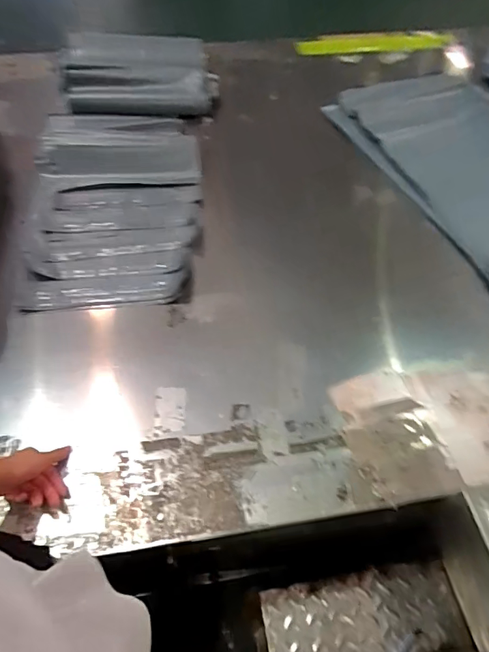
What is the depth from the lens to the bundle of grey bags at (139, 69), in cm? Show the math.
Edges: (60, 72), (216, 77)
True size parallel to the image plane ≈ 41.2 cm
Size in the image = √((216 − 60)² + (77 − 72)²) = 156 px
Focal length ≈ 460 px
Depth = focal length × true size ÷ size in the image = 460 × 41.2 ÷ 156 = 121.5 cm
